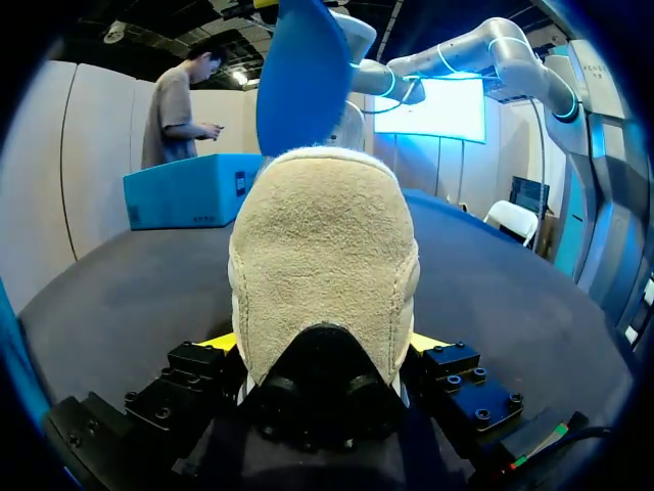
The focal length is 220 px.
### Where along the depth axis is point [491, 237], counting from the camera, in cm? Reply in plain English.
In this image, the depth of point [491, 237] is roughly 36.6 centimeters.

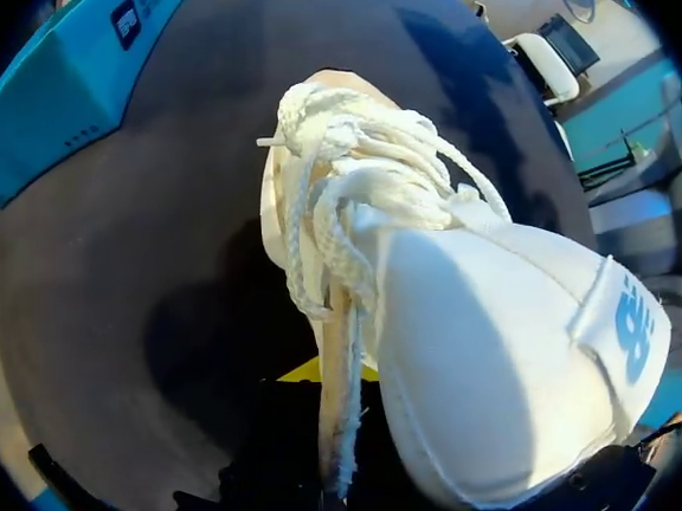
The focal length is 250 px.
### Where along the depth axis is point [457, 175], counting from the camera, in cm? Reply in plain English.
In this image, the depth of point [457, 175] is roughly 19.8 centimeters.

